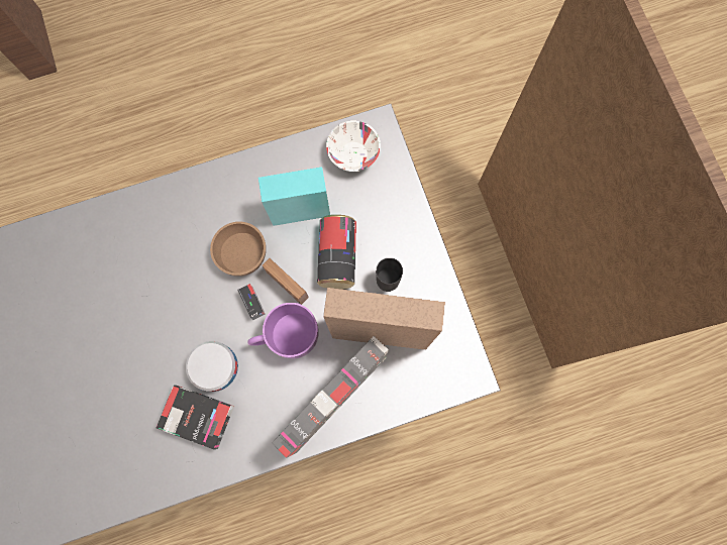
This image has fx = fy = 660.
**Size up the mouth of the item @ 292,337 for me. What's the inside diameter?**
86mm.

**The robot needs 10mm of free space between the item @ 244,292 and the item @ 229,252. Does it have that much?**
Yes.

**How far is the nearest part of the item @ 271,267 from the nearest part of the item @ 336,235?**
26mm.

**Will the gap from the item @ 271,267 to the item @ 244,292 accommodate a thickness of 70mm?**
No.

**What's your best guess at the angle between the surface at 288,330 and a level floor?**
0°.

